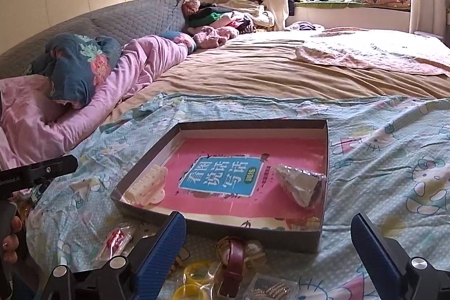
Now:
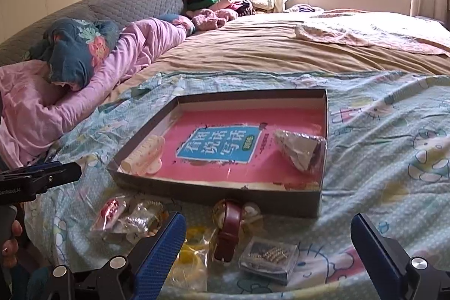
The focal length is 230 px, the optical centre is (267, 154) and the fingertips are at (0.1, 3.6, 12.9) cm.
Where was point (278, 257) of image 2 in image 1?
[280, 293]
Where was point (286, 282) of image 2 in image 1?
out of view
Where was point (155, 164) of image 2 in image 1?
[158, 193]
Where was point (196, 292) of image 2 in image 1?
out of view
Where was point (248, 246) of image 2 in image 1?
[252, 282]
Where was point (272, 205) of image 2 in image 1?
[274, 241]
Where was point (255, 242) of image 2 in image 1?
[258, 278]
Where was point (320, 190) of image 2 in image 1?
[320, 226]
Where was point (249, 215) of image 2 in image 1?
[252, 252]
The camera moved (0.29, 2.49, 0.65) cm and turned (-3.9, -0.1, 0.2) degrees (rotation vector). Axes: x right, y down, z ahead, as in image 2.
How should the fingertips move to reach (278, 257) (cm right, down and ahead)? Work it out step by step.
Same point in image 1: (280, 293)
Lens distortion: too large to triangulate
Depth ≈ 17.7 cm
Right of the camera ≈ 0.9 cm
Down from the camera ≈ 8.5 cm
From the fingertips = (right, down, depth) − fingertips = (0.9, 8.5, 17.7) − (0.1, 3.6, 12.9) = (0.8, 4.9, 4.8) cm
Between the fingers? no
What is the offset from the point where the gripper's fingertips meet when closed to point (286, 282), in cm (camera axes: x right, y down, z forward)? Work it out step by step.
Same point in image 1: out of view, so can't triangulate
Depth ≈ 17.1 cm
Right of the camera ≈ 1.5 cm
Down from the camera ≈ 10.7 cm
From the fingertips = (right, down, depth) − fingertips = (1.5, 10.7, 17.1) − (0.1, 3.6, 12.9) = (1.4, 7.1, 4.2) cm
Between the fingers? no
